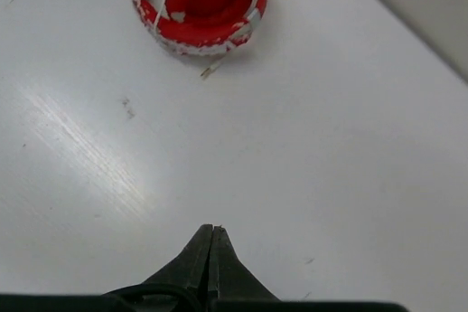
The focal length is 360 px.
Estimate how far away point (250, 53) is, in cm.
40.7
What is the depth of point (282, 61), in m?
0.410
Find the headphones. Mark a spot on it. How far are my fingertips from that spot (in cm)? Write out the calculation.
Where the fingertips would meet: at (211, 235), depth: about 14.9 cm
Headphones: at (214, 12), depth: about 37.0 cm
Ahead = object depth - fingertip depth = 37.0 - 14.9 = 22.1 cm
Right of the fingertips: about -0.6 cm
Down from the fingertips: about -20.5 cm
Total distance = sqrt(ahead^2 + right^2 + down^2) = sqrt(22.1^2 + (-0.6)^2 + (-20.5)^2) = 30.1 cm
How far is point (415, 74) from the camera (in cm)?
42.6
